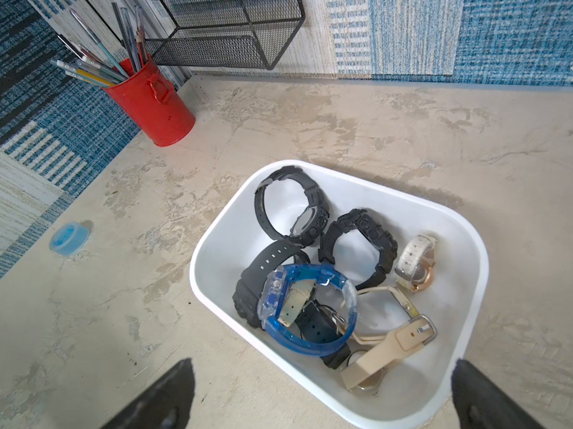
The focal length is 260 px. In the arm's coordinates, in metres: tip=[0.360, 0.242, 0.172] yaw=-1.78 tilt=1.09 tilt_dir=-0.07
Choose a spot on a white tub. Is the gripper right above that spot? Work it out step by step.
White tub: pixel (450, 293)
Where the gripper would land: (369, 405)
Error right in the picture ≈ 0.081 m
Error up in the picture ≈ 0.082 m
Picture right, in the arm's axes = (cos(yaw), sin(yaw)) = (cos(-1.78), sin(-1.78)) = (-0.208, -0.978)
Picture up, in the arm's axes = (-sin(yaw), cos(yaw)) = (0.978, -0.208)
Move = error right × picture right + error up × picture up = 0.081 × (-0.208, -0.978) + 0.082 × (0.978, -0.208) = (0.063, -0.096) m
Target = tip + move = (0.360, 0.242) + (0.063, -0.096) = (0.423, 0.146) m
Length of the move = √(0.063² + (-0.096)²) = 0.115 m
Lined up (within 0.02 m)? 0.115 ≥ 0.02, so no
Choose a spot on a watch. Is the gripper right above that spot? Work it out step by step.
Watch: pixel (310, 222)
Where the gripper would land: (369, 405)
Error right in the picture ≈ -0.045 m
Error up in the picture ≈ 0.156 m
Picture right, in the arm's axes = (cos(yaw), sin(yaw)) = (cos(-1.78), sin(-1.78)) = (-0.208, -0.978)
Picture up, in the arm's axes = (-sin(yaw), cos(yaw)) = (0.978, -0.208)
Move = error right × picture right + error up × picture up = -0.045 × (-0.208, -0.978) + 0.156 × (0.978, -0.208) = (0.162, 0.012) m
Target = tip + move = (0.360, 0.242) + (0.162, 0.012) = (0.522, 0.254) m
Length of the move = √(0.162² + 0.012²) = 0.162 m
Lined up (within 0.02 m)? 0.162 ≥ 0.02, so no
